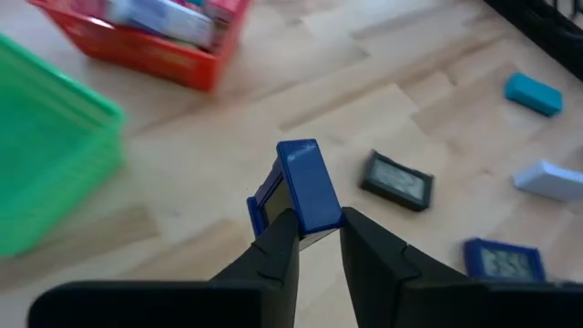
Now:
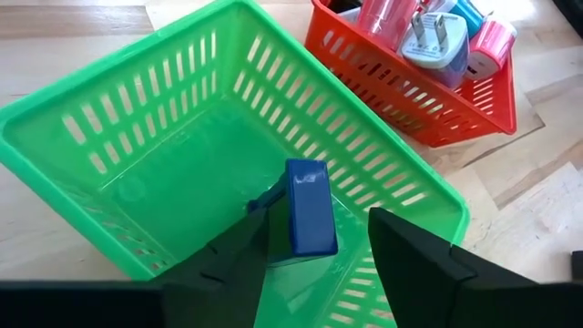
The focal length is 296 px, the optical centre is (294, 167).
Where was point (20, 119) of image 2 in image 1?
out of view
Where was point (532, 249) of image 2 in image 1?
hidden
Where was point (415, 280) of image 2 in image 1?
on the gripper
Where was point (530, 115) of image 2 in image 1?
[349, 49]
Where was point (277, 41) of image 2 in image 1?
out of view
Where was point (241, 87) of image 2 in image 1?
out of view
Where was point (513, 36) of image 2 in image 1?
out of view
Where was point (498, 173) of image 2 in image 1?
[290, 102]
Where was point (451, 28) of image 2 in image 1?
out of view
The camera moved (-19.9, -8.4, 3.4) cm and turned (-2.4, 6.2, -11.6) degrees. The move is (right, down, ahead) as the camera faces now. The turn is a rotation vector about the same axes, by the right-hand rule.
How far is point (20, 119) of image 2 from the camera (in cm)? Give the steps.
Same point in image 1: out of view, so can't triangulate
Depth: about 8.3 cm
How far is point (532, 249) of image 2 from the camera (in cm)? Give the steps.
Same point in image 1: hidden, so can't triangulate
Depth: about 23.6 cm
